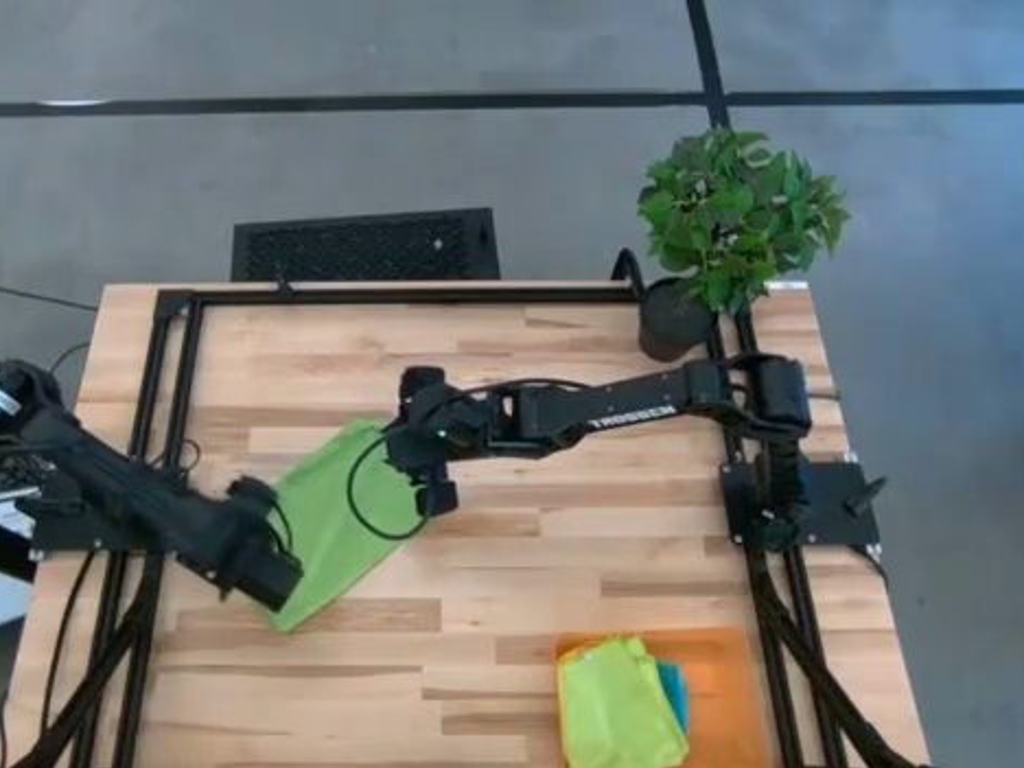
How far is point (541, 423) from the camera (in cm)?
76.4
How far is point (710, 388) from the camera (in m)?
0.684
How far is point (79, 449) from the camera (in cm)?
66.0
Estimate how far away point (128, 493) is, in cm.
67.7
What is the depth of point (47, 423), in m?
0.649
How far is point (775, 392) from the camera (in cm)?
69.4
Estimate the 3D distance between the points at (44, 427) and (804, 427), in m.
0.733
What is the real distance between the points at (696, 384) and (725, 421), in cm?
5.2
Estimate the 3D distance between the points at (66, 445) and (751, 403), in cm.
67.4
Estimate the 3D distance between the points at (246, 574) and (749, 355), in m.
0.582
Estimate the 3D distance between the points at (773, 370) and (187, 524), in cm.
60.9
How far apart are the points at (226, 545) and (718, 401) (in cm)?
51.3
